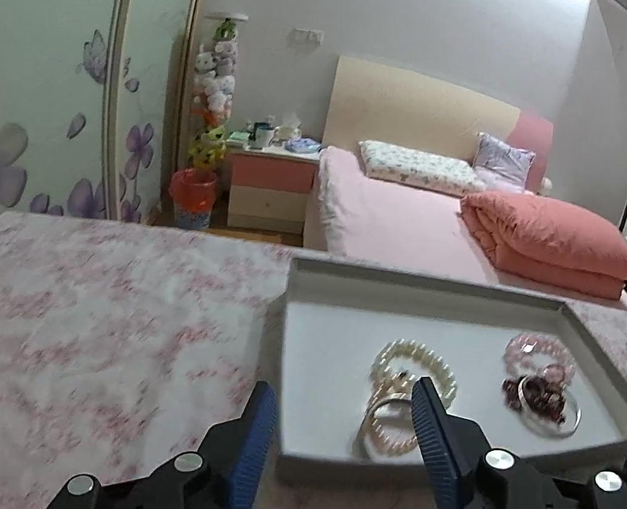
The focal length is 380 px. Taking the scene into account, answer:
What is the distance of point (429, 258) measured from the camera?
1.200 metres

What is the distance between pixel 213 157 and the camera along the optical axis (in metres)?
2.019

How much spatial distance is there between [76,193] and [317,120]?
143.2cm

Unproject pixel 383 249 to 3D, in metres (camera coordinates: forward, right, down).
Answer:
(1.189, 0.221, -0.016)

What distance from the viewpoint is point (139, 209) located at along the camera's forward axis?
1.801 metres

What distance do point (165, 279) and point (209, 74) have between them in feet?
6.020

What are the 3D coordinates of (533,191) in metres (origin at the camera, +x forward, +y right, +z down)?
(2.211, 1.455, -0.457)

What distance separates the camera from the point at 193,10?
176.6 cm

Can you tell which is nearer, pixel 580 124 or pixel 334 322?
pixel 334 322

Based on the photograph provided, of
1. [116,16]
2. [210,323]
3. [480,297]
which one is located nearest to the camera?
[210,323]

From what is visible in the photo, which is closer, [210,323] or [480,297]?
[210,323]

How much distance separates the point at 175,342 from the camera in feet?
0.901

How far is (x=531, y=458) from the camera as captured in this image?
7.22 inches

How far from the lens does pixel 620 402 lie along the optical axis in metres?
0.254

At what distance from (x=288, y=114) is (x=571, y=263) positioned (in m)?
1.700

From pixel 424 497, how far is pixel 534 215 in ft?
4.166

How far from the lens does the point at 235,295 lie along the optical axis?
0.342m

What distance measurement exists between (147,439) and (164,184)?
2138 millimetres

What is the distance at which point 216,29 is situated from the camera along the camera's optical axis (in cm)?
179.6

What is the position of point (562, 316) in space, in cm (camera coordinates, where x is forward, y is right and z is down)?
(37.5, 29.5, 6.7)

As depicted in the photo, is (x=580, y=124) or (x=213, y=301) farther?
(x=580, y=124)

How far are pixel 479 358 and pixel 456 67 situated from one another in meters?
2.213

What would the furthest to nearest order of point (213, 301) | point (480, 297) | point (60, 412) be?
point (480, 297), point (213, 301), point (60, 412)
